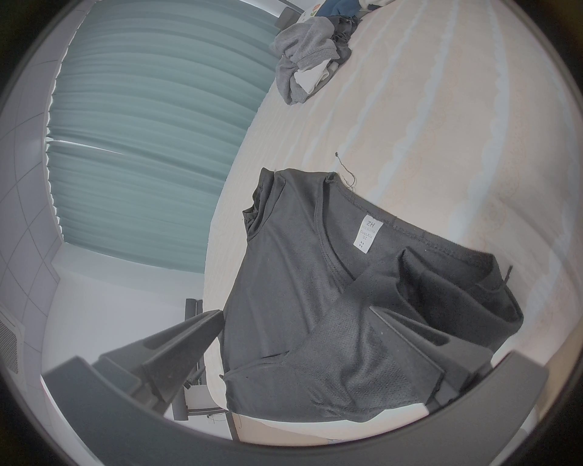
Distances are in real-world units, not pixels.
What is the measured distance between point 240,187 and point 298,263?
554mm

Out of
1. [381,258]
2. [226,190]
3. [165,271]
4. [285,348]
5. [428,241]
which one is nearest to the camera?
[428,241]

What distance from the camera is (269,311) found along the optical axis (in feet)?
0.802

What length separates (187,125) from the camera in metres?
1.086

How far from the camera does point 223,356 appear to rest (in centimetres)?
40.6

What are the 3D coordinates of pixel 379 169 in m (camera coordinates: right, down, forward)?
(0.089, -0.065, 0.140)

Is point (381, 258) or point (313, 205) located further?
point (313, 205)

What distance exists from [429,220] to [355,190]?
0.083 m

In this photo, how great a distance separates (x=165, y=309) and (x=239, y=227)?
91.62 inches

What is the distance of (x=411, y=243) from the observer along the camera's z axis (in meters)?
0.104

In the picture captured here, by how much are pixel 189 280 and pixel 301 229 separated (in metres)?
2.695

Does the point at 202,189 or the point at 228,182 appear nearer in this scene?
the point at 228,182

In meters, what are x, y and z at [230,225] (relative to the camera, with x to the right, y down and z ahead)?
(-0.264, -0.032, 0.654)

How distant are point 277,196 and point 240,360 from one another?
0.379m

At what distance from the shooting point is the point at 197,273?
237.4 centimetres

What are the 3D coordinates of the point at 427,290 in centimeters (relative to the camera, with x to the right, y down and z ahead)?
(9.1, 3.8, 8.1)

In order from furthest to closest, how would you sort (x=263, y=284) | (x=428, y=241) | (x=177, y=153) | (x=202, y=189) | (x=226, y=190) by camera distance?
(x=202, y=189), (x=177, y=153), (x=226, y=190), (x=263, y=284), (x=428, y=241)

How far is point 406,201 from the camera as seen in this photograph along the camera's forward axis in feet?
0.374

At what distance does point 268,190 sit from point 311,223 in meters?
0.185

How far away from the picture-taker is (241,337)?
1.035 feet

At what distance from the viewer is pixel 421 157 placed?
4.13 inches

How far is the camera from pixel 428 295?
7.9cm

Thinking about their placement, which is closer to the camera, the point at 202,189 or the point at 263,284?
the point at 263,284
